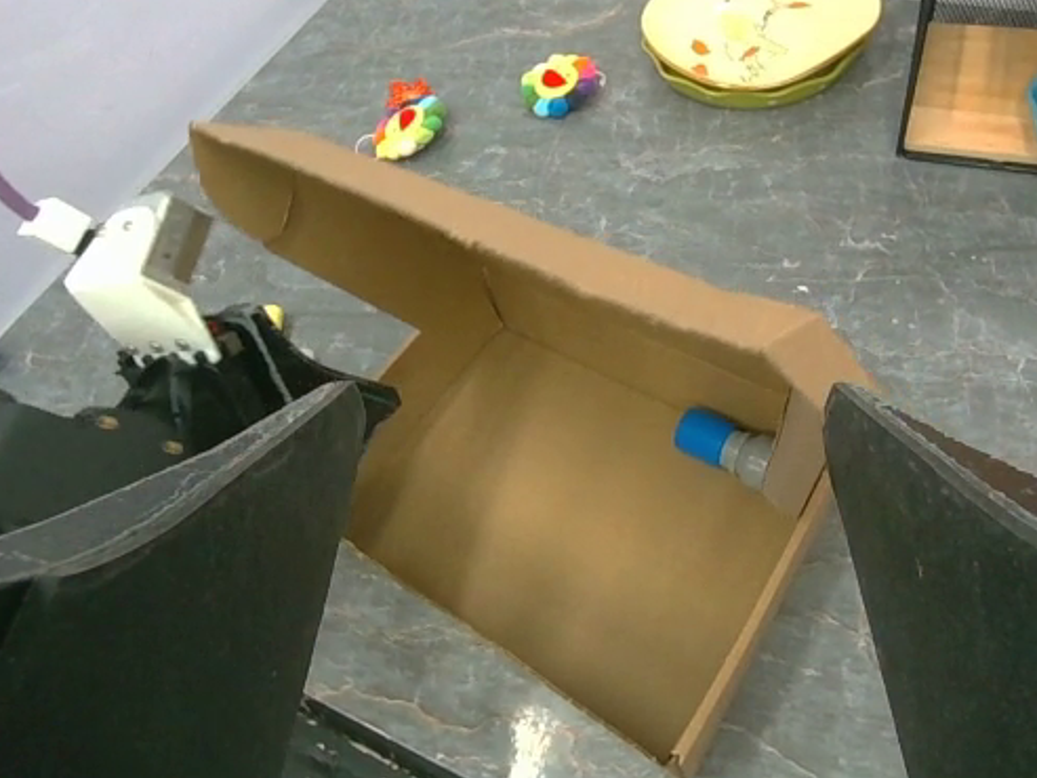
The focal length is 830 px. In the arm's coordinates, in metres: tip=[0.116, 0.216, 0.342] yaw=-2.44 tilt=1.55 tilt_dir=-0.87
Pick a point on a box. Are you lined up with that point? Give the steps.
Box: at (531, 497)
Where the gripper would land if lowered straight down: (712, 726)
Error right in the picture ≈ -0.100 m
Error up in the picture ≈ 0.139 m
Picture right, in the arm's axes = (cos(yaw), sin(yaw)) = (cos(-2.44), sin(-2.44)) = (-0.764, -0.645)
Picture up, in the arm's axes = (-sin(yaw), cos(yaw)) = (0.645, -0.764)
Move = error right × picture right + error up × picture up = -0.100 × (-0.764, -0.645) + 0.139 × (0.645, -0.764) = (0.166, -0.042) m
Goal = tip + move = (0.116, 0.216) + (0.166, -0.042) = (0.282, 0.174) m
Length of the move = √(0.166² + (-0.042)²) = 0.171 m
Lined up (within 0.02 m)? 0.171 ≥ 0.02, so no
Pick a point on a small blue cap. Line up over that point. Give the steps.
Small blue cap: at (699, 436)
Where the gripper would land if lowered straight down: (712, 726)
Error right in the picture ≈ 0.006 m
Error up in the picture ≈ 0.151 m
Picture right, in the arm's axes = (cos(yaw), sin(yaw)) = (cos(-2.44), sin(-2.44)) = (-0.764, -0.645)
Picture up, in the arm's axes = (-sin(yaw), cos(yaw)) = (0.645, -0.764)
Move = error right × picture right + error up × picture up = 0.006 × (-0.764, -0.645) + 0.151 × (0.645, -0.764) = (0.093, -0.119) m
Goal = tip + move = (0.116, 0.216) + (0.093, -0.119) = (0.209, 0.097) m
Length of the move = √(0.093² + (-0.119)²) = 0.151 m
Lined up before the move (within 0.02 m)? 0.151 ≥ 0.02, so no
